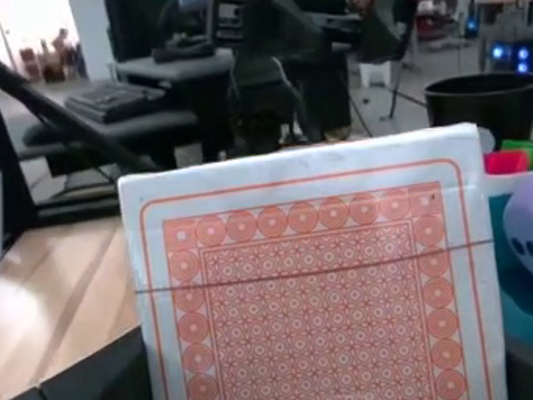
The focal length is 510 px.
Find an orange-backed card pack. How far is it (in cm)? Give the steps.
Pixel: (313, 260)
Endpoints: (153, 379), (501, 330)
Size in the image = sqrt((501 - 153)^2 + (379 - 330)^2) = 351 px
Real size: about 6.4 cm
Distance from the camera = focal length * real size / size in the image = 510 * 6.4 / 351 = 9.3 cm
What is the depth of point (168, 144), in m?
1.011
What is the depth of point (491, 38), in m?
4.719
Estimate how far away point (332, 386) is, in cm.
9.3
